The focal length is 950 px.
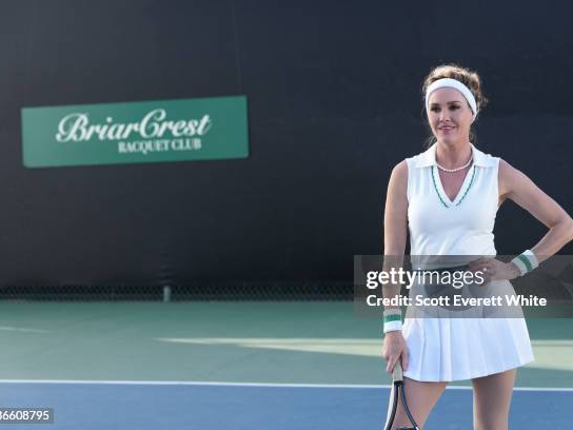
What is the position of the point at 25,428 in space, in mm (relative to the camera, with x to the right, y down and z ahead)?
(-1233, 1009, 4509)

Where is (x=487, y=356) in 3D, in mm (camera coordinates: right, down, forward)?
(538, 380, 2546)

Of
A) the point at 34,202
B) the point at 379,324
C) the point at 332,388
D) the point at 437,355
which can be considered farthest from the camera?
the point at 34,202

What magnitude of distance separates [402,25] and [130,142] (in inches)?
110

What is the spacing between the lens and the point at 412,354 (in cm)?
257

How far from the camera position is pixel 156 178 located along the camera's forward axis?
9.08 metres

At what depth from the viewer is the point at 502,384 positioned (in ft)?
8.48

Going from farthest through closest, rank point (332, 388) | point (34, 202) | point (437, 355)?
point (34, 202) → point (332, 388) → point (437, 355)

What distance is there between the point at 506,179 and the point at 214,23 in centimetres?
654

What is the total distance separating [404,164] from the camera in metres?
2.60

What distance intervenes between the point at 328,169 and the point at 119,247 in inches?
85.9

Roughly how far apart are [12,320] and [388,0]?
14.3ft

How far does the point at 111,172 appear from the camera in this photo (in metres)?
9.19

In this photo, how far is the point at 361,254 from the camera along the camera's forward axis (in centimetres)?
870

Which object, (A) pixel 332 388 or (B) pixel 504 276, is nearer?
(B) pixel 504 276

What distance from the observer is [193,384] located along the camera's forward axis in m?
5.40

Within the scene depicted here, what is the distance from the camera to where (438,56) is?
8.35 meters

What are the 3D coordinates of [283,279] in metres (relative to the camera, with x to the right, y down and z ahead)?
(-0.02, 0.60, 8.87)

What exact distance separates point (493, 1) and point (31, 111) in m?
4.48

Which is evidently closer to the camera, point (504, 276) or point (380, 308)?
point (504, 276)

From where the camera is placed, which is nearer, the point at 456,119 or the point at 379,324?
the point at 456,119

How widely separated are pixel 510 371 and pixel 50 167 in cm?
740

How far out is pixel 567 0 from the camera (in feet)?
26.6
